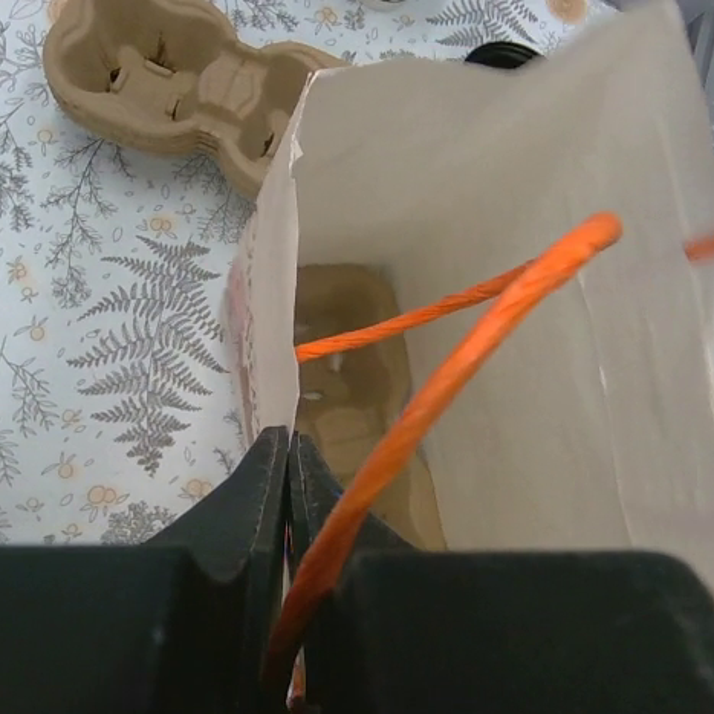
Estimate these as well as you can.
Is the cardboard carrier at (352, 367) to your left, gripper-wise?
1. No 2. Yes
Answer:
1. No
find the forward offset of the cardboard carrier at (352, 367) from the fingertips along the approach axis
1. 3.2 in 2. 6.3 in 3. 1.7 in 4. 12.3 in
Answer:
2. 6.3 in
